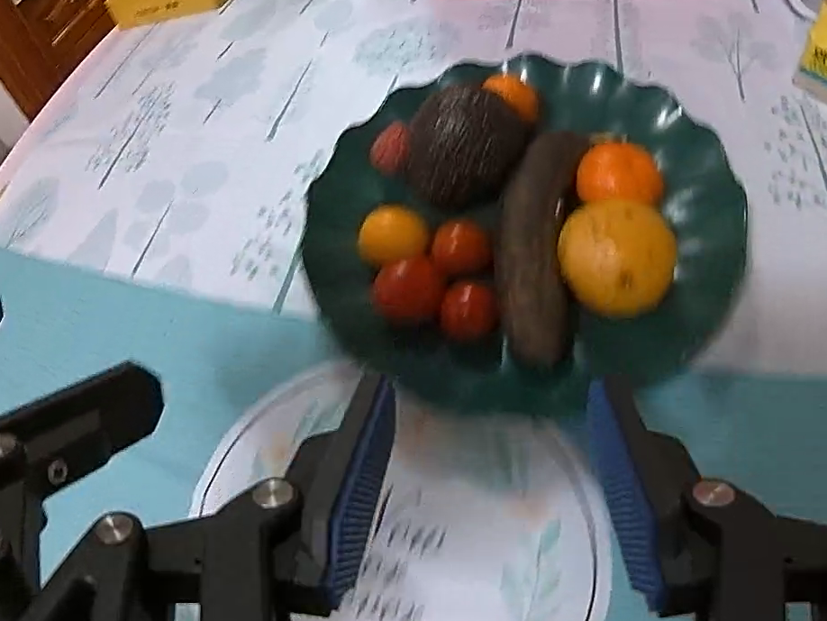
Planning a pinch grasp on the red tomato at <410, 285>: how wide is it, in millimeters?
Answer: Around 35 millimeters
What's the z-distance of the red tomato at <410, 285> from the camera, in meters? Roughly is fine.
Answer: Around 0.26 meters
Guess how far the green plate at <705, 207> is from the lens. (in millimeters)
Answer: Around 278 millimeters
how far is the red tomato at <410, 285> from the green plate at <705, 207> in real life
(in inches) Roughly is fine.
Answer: Around 6 inches
